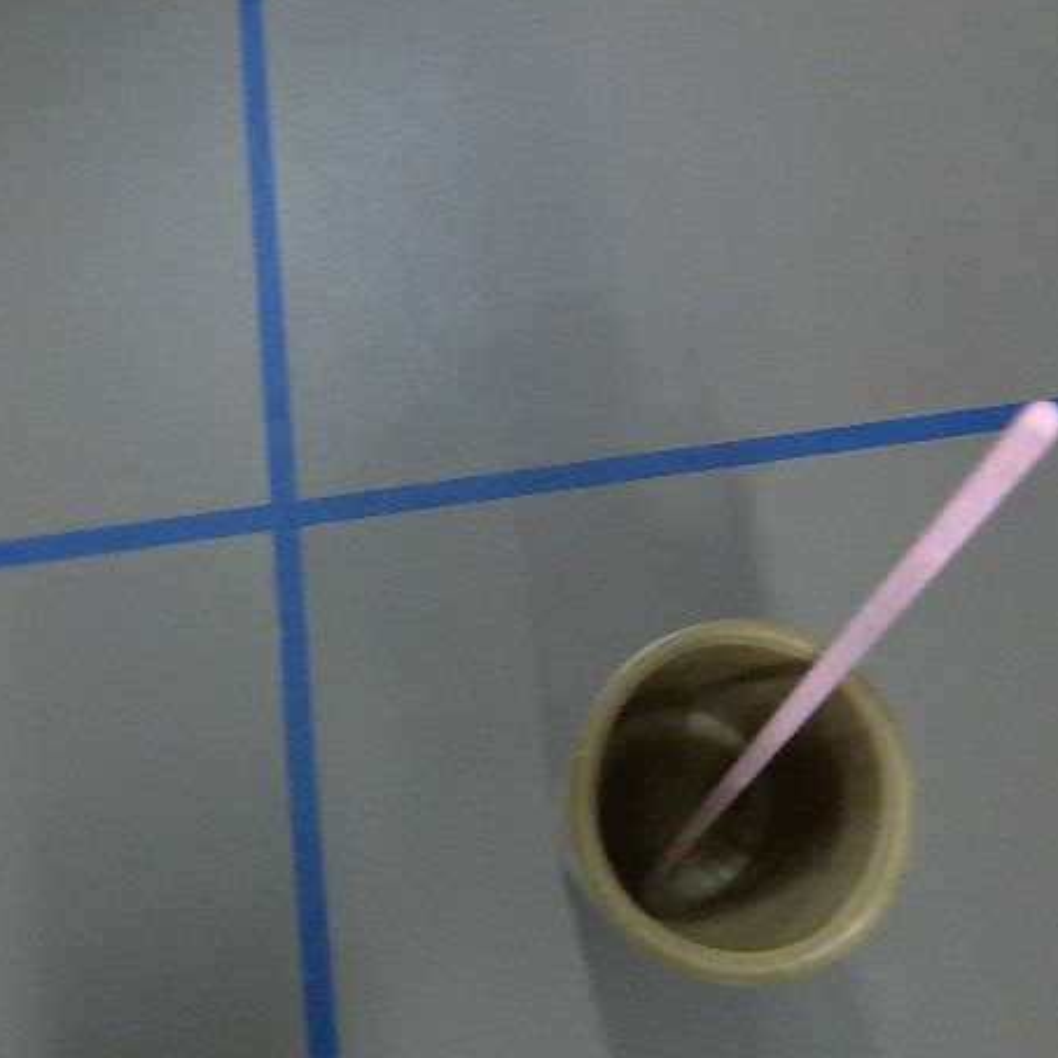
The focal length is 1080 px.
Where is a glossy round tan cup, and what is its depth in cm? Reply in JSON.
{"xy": [792, 876], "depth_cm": 30.4}
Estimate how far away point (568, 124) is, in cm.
44.9
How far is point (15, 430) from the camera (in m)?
0.402
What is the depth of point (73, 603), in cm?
38.4
